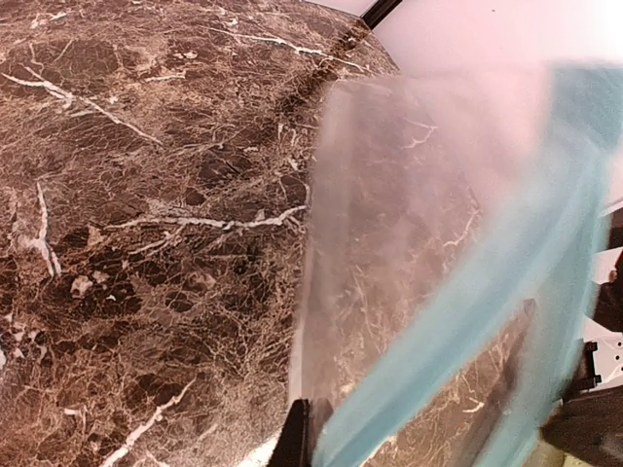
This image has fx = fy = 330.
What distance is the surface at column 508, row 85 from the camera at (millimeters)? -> 500
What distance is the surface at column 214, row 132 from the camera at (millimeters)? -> 288
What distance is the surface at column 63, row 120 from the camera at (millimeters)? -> 209
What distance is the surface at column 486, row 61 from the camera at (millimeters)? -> 526
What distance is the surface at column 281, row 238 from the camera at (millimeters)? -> 288
